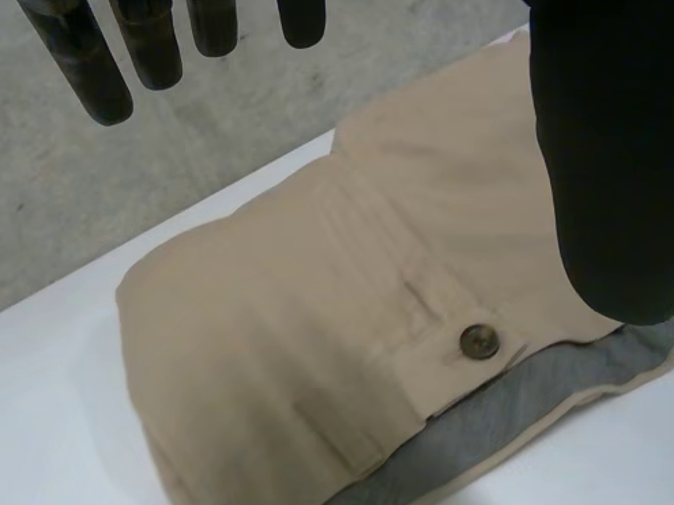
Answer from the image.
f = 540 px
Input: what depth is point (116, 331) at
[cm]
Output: I'd say 45.9 cm.
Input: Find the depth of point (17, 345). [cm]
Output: Somewhere near 51.6 cm.
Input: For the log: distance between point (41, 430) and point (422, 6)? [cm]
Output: Roughly 75.4 cm.
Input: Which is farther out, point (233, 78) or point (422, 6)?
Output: Point (422, 6) is further away.
